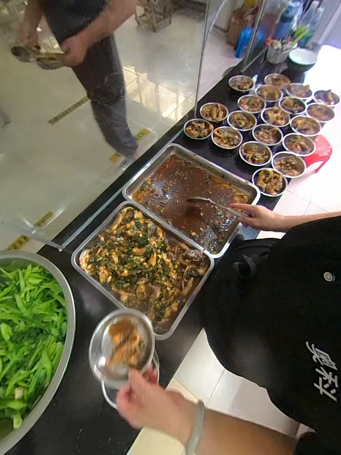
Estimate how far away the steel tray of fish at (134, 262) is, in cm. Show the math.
Edges: (96, 228), (189, 307)
Physical size ≈ 40.4 cm
Size in the image = √((189 - 96)² + (307 - 228)²) = 122 px
Focal length ≈ 170 px
Distance = focal length × physical size / size in the image = 170 × 40.4 / 122 = 56.3 cm
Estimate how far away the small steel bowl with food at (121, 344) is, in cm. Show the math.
Edges: (118, 309), (118, 390)
Physical size ≈ 18.5 cm
Size in the image = 390 - 309 = 81 px
Distance = focal length × physical size / size in the image = 170 × 18.5 / 81 = 38.8 cm
